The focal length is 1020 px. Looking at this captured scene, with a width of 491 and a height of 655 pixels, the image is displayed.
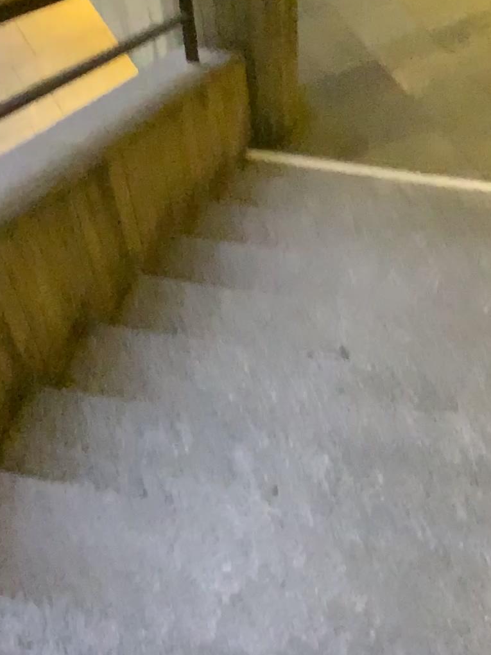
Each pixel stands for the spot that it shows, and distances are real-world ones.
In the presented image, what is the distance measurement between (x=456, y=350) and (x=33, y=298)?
1.18 meters

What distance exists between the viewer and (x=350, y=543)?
6.50 feet

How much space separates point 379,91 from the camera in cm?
472

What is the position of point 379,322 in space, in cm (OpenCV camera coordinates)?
(39, -1, 297)

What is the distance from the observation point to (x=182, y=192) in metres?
3.40

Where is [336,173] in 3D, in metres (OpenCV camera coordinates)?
(0.37, -0.63, 4.22)

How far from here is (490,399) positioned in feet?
8.50

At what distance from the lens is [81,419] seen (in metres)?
2.39

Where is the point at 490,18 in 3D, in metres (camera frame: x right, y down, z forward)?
(1.18, -1.48, 5.02)

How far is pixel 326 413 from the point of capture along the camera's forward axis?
2.47 meters

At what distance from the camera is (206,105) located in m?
3.64

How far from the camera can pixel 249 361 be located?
270 centimetres

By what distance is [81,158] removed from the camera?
2606mm

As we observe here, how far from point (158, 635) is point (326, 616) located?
0.32m

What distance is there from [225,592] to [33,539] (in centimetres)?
40
